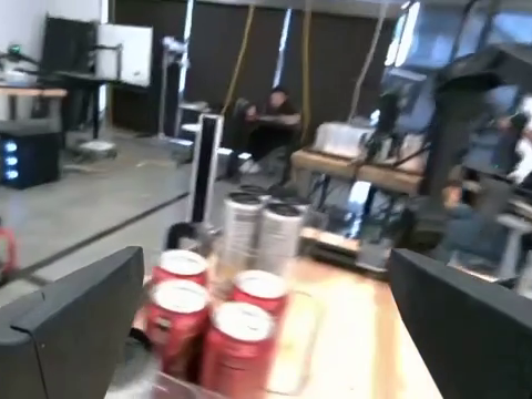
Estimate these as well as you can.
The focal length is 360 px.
The lateral offset of the red can near (x=237, y=355) from the gripper fingertips is 0.8 centimetres to the left.
The forward offset of the red can near (x=237, y=355) from the gripper's fingertips along the tool axis is 14.3 centimetres.
Aiming the end effector at the red can near (x=237, y=355) requires, in the camera image, a move down.
